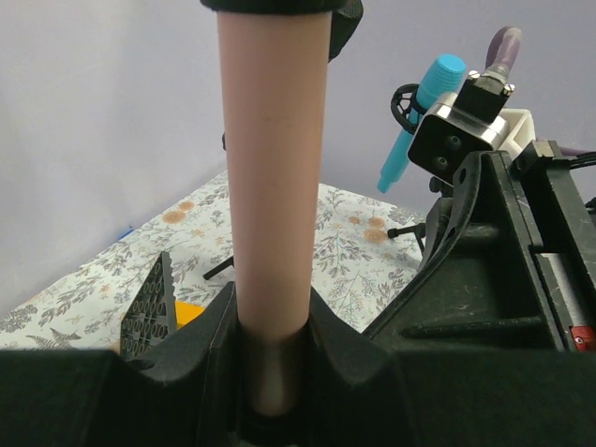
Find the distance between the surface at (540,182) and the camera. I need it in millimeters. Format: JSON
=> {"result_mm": 168}
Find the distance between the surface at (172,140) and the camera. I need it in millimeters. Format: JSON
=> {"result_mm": 709}
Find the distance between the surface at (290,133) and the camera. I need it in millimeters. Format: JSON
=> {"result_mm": 70}
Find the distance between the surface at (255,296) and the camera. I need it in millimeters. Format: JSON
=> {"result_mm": 91}
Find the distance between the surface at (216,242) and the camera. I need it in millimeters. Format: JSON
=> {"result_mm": 662}
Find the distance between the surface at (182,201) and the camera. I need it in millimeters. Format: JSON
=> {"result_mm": 761}
